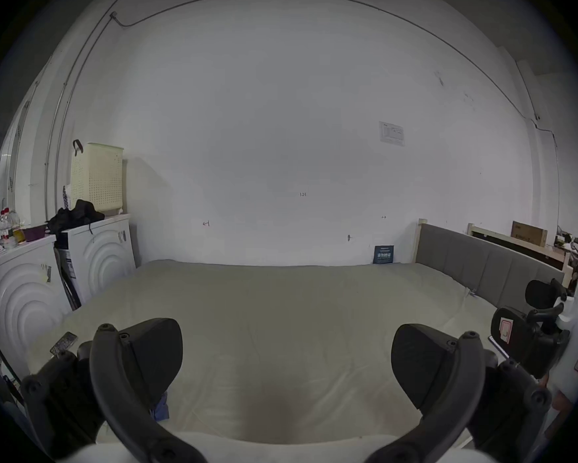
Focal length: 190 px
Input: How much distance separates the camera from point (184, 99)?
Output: Approx. 99.1 centimetres
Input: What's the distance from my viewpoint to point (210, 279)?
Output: Approx. 93.9 centimetres
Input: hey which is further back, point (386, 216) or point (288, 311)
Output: Point (386, 216)
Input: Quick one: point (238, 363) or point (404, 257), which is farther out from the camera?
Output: Point (404, 257)
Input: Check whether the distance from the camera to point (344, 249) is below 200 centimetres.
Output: Yes
